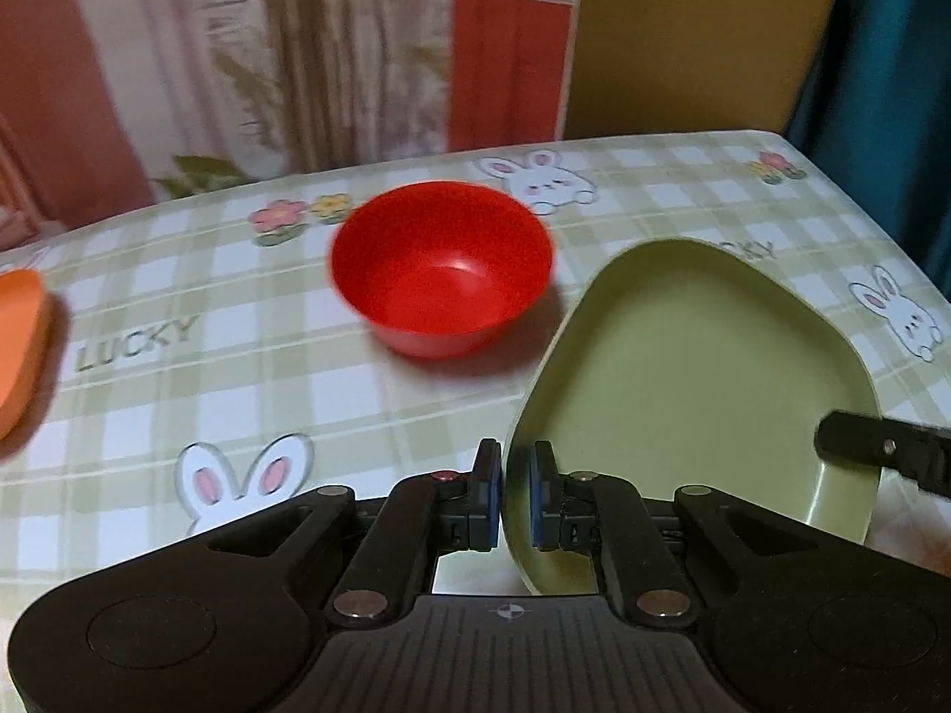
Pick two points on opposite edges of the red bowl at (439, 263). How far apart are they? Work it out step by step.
Physical span ≈ 10.1 cm
Opposite edges: (369, 322), (510, 198)
Span in the image = √((510 − 369)² + (322 − 198)²) = 188 px
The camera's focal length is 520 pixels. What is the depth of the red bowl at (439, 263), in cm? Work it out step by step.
Distance from the camera = focal length × physical span ÷ span in the image = 520 × 10.1 ÷ 188 = 27.9 cm
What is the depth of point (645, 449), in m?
0.187
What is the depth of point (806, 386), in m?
0.201
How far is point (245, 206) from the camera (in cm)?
33.8
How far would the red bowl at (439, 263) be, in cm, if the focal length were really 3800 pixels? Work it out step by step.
Distance from the camera = focal length × physical span ÷ span in the image = 3800 × 10.1 ÷ 188 = 204.1 cm
